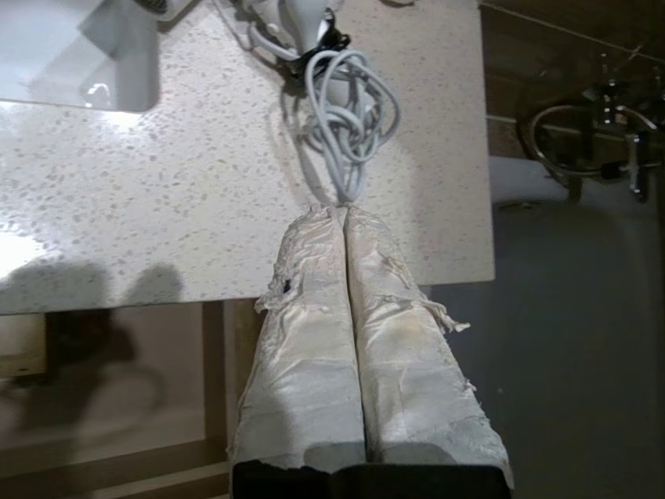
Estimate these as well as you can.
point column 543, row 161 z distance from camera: 90.6 centimeters
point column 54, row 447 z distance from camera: 68.9 centimeters
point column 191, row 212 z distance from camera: 35.3 centimeters
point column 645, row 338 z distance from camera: 111.2 centimeters
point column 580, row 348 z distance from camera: 117.0 centimeters
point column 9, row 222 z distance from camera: 29.4 centimeters
